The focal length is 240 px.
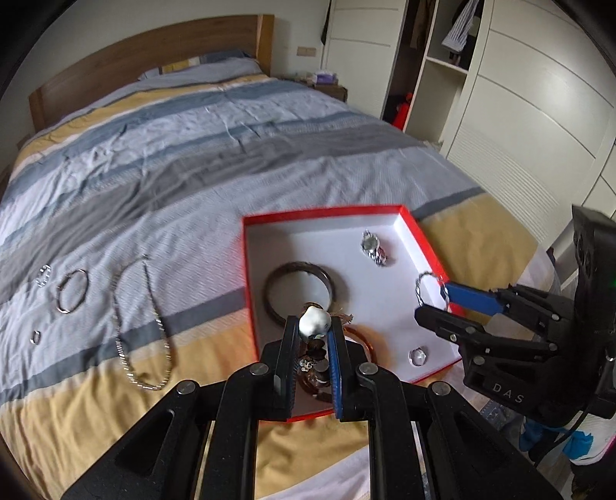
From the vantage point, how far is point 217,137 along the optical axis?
1.537 feet

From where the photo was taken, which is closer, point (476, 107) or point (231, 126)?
point (231, 126)

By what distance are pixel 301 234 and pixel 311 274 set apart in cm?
5.8

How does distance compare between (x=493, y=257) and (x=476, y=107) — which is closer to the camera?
(x=493, y=257)

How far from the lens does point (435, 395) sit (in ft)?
0.204

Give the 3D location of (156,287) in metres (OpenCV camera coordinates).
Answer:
(-0.174, 0.029, 0.222)

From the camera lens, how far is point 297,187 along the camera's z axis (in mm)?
345

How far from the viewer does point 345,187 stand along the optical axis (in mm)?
359

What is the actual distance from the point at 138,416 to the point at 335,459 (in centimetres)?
17.9

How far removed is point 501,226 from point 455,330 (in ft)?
1.268

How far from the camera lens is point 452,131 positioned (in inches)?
37.97

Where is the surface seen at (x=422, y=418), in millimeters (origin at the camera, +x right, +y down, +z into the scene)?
(37, 54, 62)

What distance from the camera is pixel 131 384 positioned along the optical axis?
0.501ft

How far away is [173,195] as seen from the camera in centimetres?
32.0

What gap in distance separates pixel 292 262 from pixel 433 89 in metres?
1.619

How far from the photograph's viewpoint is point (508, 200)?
2.752 feet

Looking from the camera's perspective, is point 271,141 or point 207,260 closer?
point 207,260
